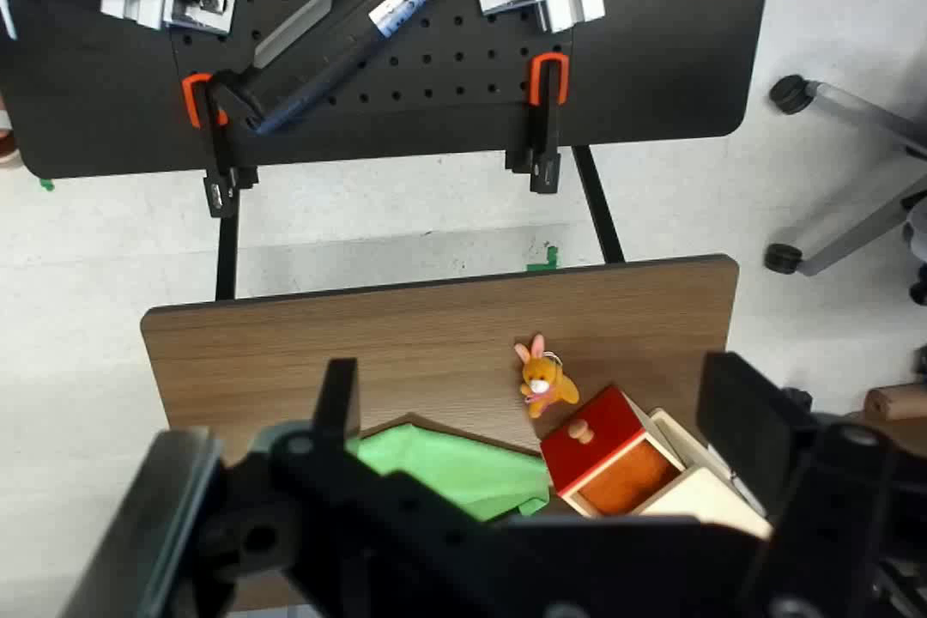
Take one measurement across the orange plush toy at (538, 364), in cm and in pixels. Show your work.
Actual size ≈ 6.6 cm
Edge pixels: (531, 344), (553, 402)
Size in the image = √((553 − 531)² + (402 − 344)²) = 62 px
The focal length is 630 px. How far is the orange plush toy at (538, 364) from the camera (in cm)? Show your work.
Distance = focal length × actual size ÷ size in the image = 630 × 6.6 ÷ 62 = 67.1 cm
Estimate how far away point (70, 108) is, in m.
0.552
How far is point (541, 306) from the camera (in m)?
0.667
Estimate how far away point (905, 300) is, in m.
1.467
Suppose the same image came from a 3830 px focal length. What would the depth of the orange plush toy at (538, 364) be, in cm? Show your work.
Distance = focal length × actual size ÷ size in the image = 3830 × 6.6 ÷ 62 = 407.7 cm
